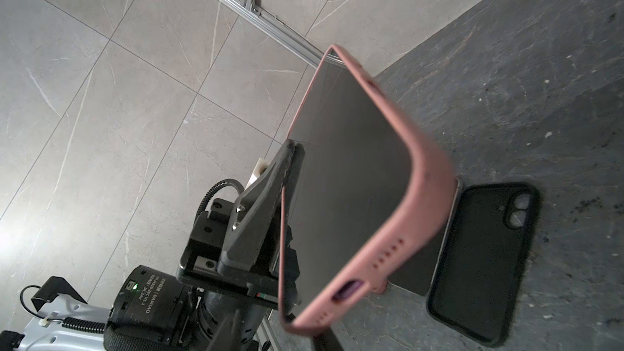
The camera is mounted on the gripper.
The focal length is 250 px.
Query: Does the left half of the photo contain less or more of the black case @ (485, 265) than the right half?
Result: less
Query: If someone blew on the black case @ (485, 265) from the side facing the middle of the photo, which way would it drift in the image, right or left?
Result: right
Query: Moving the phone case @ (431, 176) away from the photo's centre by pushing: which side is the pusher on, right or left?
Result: left
